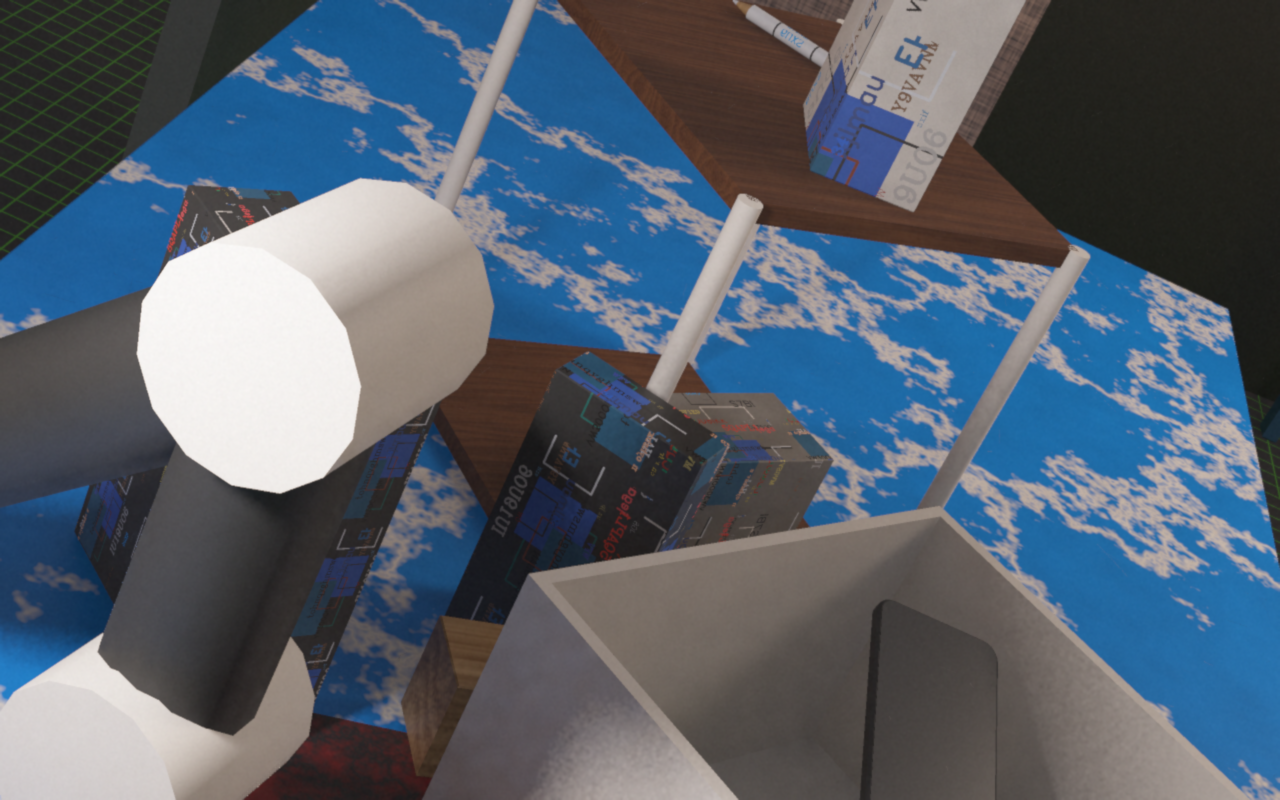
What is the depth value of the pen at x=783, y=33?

Approximately 127.9 centimeters

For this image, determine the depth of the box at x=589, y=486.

Approximately 107.7 centimeters

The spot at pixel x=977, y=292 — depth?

Approximately 186.9 centimeters

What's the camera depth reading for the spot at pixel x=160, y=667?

Approximately 73.0 centimeters

